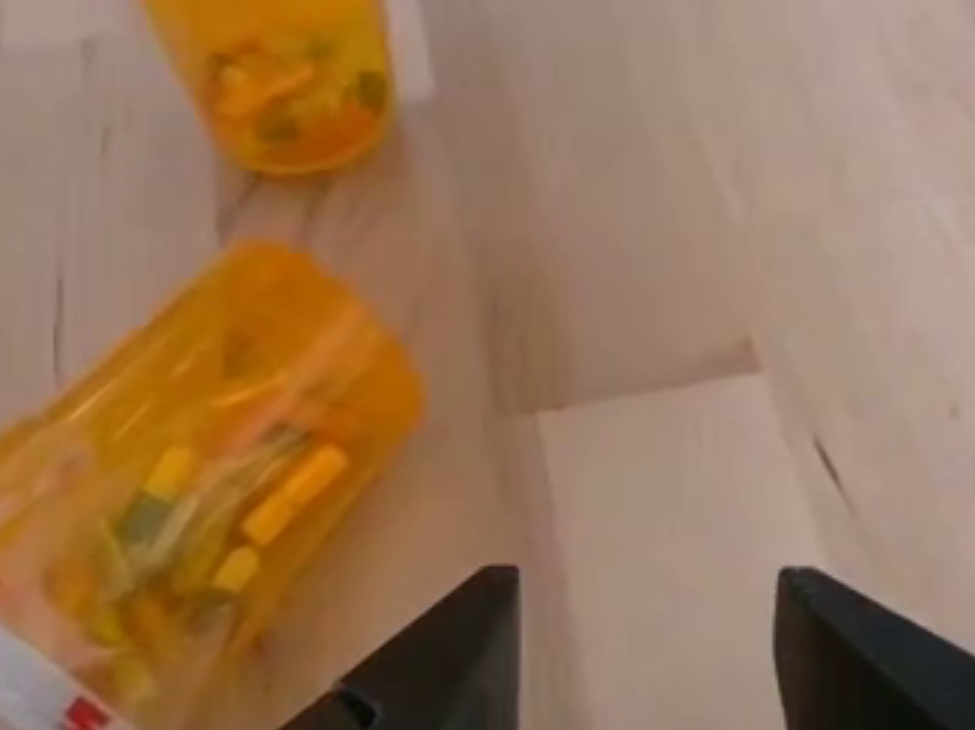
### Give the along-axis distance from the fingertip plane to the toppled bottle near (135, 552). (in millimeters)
6 mm

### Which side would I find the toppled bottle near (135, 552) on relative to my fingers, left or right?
left

